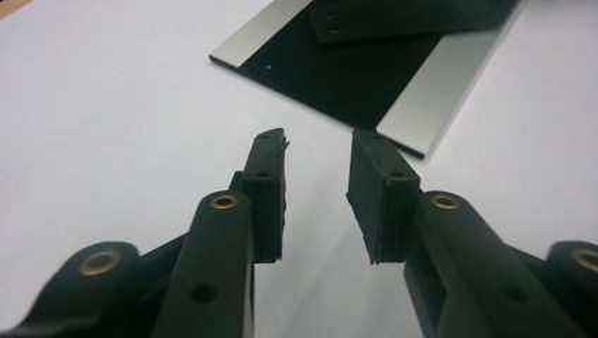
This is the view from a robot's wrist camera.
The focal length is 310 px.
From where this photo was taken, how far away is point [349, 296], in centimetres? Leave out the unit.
12.9
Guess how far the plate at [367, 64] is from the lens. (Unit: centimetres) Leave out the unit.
20.1
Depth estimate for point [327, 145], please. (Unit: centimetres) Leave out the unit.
17.1
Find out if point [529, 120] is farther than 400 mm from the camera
nope
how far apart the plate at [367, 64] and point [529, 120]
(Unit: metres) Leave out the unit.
0.098
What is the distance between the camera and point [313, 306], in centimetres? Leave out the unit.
12.8
